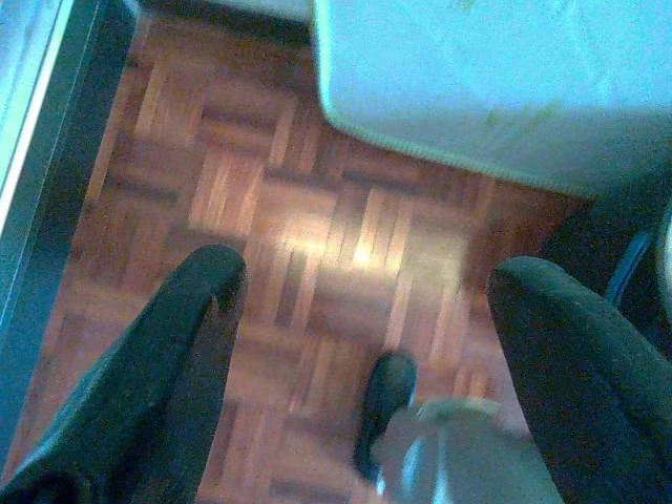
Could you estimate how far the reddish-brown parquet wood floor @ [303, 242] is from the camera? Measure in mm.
Approximately 658 millimeters
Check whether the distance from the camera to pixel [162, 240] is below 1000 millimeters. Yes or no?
Yes
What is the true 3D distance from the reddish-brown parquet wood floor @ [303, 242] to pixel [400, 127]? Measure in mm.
Approximately 220 millimeters
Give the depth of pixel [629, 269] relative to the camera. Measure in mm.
Approximately 416 millimeters
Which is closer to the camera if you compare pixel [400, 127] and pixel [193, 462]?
Pixel [193, 462]
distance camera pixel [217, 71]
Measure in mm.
Approximately 683 millimeters
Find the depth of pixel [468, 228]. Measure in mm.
Approximately 669 millimeters
